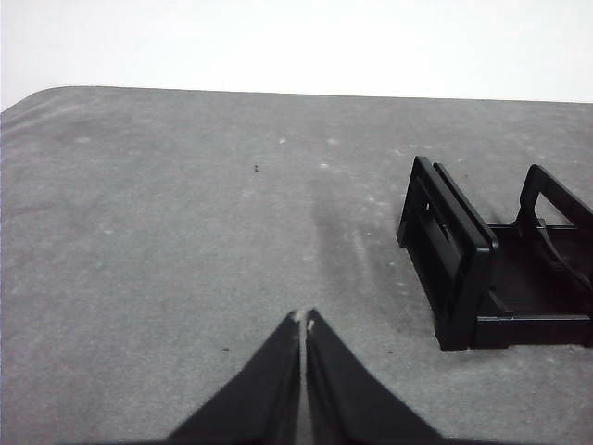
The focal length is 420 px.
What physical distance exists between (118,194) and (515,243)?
14.24 inches

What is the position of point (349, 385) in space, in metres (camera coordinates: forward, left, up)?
(0.082, -0.009, -0.031)

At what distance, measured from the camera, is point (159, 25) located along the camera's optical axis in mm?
634

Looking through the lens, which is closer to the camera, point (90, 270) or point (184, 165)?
point (90, 270)

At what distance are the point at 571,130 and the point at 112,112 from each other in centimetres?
66.0

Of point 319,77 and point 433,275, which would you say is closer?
point 433,275

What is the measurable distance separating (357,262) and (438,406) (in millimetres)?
128

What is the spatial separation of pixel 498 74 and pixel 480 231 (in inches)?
21.97

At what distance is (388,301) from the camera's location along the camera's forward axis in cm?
30.1

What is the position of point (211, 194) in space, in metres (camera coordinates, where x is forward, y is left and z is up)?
(0.416, 0.091, 0.029)

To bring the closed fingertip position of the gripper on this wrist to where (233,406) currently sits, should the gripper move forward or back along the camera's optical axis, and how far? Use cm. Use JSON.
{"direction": "back", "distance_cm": 4.7}

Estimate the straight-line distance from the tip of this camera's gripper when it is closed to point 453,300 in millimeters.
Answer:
158

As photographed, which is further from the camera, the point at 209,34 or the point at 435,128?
the point at 209,34

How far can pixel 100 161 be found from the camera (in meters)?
0.464

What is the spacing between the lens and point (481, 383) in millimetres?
247

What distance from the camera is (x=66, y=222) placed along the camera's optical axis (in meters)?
0.365

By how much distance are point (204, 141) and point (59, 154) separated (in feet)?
0.525

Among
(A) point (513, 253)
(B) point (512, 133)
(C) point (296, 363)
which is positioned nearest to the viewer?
(C) point (296, 363)

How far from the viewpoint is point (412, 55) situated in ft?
2.195

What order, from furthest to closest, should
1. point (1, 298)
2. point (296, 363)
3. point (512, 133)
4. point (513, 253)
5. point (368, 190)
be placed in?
1. point (512, 133)
2. point (368, 190)
3. point (513, 253)
4. point (1, 298)
5. point (296, 363)

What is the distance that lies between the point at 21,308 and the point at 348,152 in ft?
1.208

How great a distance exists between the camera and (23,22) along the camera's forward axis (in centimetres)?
62.5

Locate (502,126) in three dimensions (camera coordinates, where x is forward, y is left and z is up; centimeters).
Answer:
(61.9, -29.2, 14.2)

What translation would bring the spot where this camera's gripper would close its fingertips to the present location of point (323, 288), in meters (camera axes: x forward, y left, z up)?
(0.185, -0.014, -0.019)

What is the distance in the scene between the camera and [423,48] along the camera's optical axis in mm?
664

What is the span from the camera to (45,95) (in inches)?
25.48

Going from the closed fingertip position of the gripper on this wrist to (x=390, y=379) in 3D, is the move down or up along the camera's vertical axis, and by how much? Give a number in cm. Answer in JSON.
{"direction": "down", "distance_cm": 6.2}
